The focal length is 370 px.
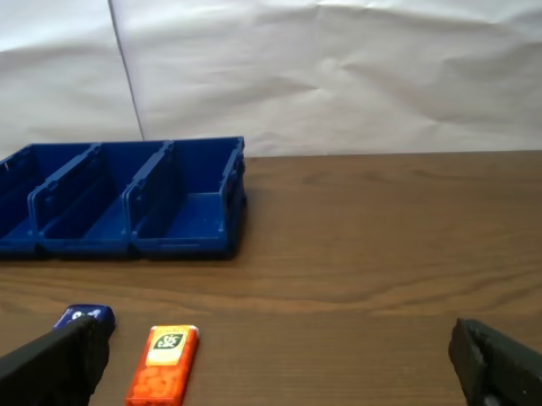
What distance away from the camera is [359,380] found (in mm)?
262

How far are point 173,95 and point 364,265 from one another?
0.366m

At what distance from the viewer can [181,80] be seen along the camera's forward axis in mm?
530

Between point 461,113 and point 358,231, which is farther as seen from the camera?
point 461,113

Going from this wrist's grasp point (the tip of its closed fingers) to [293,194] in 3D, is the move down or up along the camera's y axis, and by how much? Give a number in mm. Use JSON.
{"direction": "up", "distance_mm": 43}

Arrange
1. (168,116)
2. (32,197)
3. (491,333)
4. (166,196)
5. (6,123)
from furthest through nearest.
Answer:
1. (6,123)
2. (168,116)
3. (166,196)
4. (32,197)
5. (491,333)

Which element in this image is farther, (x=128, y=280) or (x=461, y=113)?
(x=461, y=113)

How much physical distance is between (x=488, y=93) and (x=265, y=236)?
0.362 meters

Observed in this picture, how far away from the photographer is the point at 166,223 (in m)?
0.427

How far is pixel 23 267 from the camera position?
40.1 cm

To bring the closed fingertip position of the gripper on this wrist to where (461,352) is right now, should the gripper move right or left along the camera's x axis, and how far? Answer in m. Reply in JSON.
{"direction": "right", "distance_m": 0.046}

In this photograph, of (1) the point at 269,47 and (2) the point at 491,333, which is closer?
(2) the point at 491,333

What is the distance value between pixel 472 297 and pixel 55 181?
16.54 inches

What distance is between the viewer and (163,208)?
1.384ft

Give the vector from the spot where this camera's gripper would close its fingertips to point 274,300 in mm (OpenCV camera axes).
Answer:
(0, 57, 237)

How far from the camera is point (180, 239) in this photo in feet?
1.215

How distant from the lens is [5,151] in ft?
2.084

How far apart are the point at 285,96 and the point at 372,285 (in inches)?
11.73

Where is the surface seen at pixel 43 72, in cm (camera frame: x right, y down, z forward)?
(-33.6, -19.3, 55.6)

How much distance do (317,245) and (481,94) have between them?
31.7 centimetres

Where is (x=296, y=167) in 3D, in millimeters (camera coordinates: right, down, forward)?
(40, -55, 579)

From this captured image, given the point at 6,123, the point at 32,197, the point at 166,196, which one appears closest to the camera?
the point at 32,197

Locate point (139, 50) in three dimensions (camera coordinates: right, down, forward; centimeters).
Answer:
(-18.2, -21.2, 51.8)

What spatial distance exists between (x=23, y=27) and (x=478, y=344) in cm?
65.6

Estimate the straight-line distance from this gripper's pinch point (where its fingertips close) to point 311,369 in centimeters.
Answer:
19.9

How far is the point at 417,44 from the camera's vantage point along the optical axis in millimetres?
467

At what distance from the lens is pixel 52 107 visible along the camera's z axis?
1.906 ft
